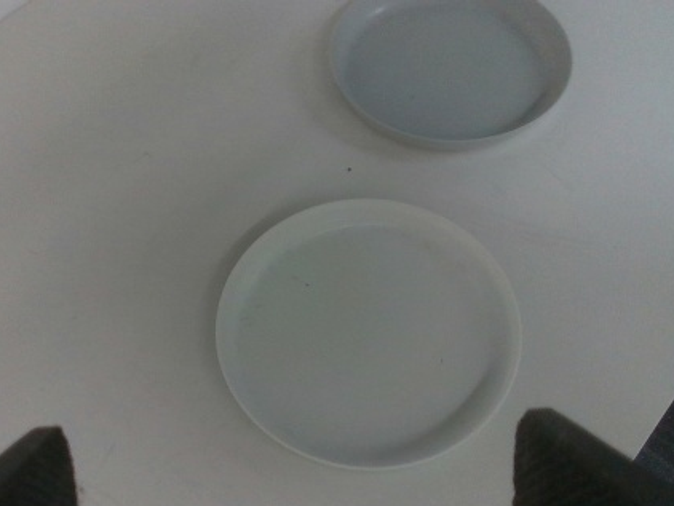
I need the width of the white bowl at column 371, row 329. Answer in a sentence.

The white bowl at column 371, row 329 is approximately 19.3 cm in width.

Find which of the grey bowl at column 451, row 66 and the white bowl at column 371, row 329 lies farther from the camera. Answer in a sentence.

Seen from the camera, of the grey bowl at column 451, row 66 and the white bowl at column 371, row 329 the further one is the grey bowl.

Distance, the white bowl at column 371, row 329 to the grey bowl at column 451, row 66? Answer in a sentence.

The distance of the white bowl at column 371, row 329 from the grey bowl at column 451, row 66 is about 26.4 cm.

